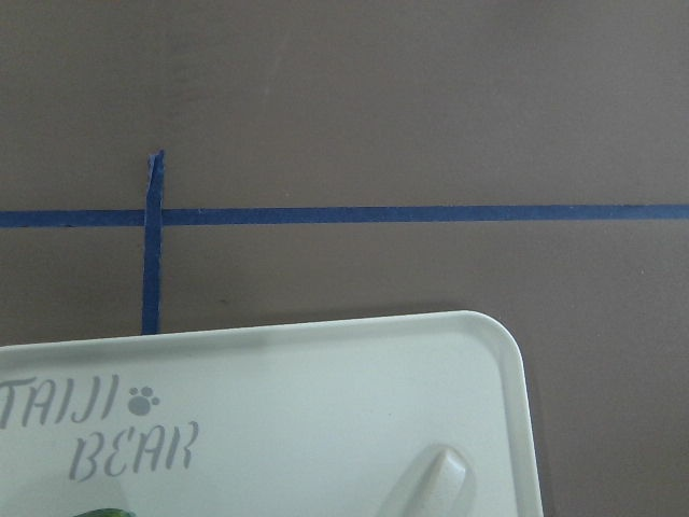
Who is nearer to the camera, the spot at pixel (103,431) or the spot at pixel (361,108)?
the spot at pixel (103,431)
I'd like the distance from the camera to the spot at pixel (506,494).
~28.4cm
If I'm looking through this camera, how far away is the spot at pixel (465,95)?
~32.7cm
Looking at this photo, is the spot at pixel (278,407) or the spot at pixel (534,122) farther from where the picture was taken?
the spot at pixel (534,122)
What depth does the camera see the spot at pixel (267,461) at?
~27.3cm
